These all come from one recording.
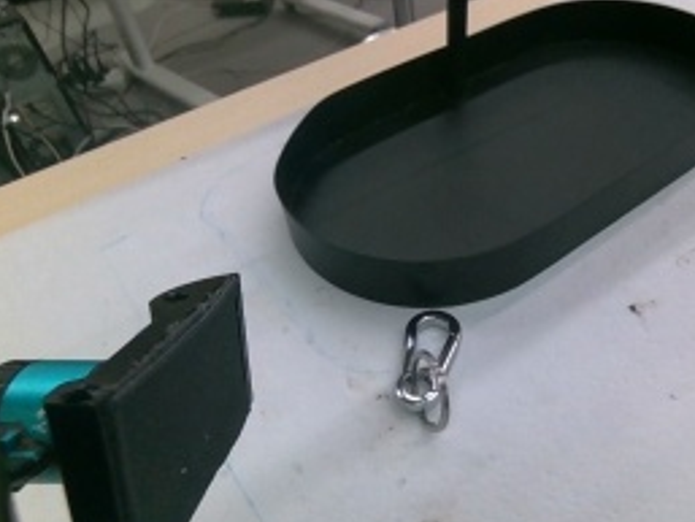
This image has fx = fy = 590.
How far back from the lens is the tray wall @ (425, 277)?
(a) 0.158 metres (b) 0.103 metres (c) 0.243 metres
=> (c) 0.243 metres
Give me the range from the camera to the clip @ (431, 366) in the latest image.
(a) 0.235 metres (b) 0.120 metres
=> (a) 0.235 metres
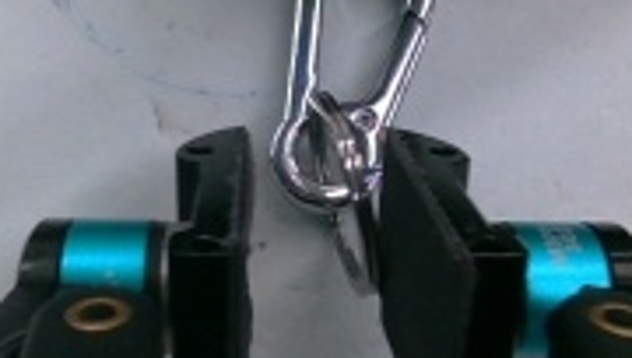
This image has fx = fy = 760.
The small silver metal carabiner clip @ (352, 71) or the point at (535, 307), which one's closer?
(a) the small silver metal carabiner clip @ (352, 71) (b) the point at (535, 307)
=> (b) the point at (535, 307)
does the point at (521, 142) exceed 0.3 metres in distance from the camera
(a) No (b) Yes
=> (a) No
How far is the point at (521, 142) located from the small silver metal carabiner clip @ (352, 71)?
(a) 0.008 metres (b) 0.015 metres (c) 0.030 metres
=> (c) 0.030 metres
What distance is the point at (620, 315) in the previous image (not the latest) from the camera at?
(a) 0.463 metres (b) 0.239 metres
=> (b) 0.239 metres
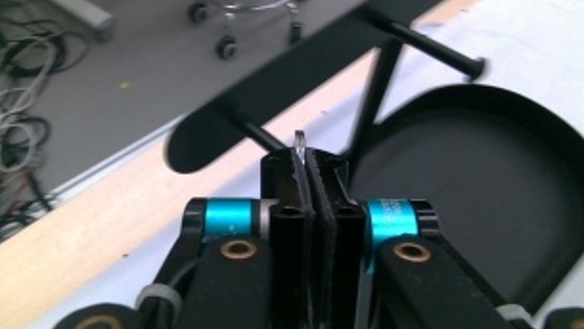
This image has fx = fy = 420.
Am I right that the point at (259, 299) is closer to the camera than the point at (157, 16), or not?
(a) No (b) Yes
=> (b) Yes
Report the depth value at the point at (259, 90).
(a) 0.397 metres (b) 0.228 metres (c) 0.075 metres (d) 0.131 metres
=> (d) 0.131 metres
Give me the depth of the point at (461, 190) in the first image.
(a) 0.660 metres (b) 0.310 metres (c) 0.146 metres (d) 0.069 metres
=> (b) 0.310 metres
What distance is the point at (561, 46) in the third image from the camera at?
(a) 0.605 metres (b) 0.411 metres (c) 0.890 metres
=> (b) 0.411 metres
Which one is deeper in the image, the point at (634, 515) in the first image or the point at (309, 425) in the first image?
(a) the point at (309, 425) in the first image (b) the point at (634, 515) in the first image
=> (a) the point at (309, 425) in the first image
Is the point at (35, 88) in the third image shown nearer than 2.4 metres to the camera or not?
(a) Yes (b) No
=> (a) Yes
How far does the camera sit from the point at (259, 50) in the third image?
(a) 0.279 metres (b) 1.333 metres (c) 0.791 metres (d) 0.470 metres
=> (b) 1.333 metres
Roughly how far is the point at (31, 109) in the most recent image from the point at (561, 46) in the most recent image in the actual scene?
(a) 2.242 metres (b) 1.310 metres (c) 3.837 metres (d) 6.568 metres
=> (b) 1.310 metres
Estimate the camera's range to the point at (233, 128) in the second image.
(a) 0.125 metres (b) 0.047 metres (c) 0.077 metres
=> (a) 0.125 metres
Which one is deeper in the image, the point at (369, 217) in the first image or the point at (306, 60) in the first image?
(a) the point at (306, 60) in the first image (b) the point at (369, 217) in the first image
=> (a) the point at (306, 60) in the first image
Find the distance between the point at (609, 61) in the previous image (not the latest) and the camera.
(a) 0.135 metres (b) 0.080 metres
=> (a) 0.135 metres
